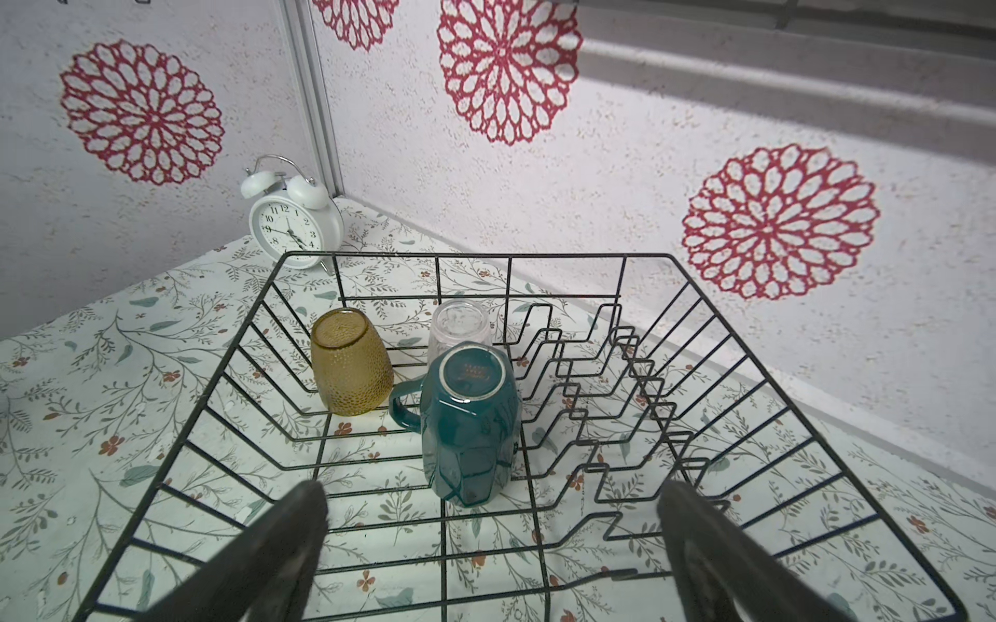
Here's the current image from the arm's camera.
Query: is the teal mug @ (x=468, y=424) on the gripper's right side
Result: No
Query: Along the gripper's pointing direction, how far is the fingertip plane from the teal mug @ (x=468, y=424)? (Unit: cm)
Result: 11.6 cm
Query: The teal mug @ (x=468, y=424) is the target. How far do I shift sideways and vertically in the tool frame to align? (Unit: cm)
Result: Left: 1.9 cm / down: 8.6 cm
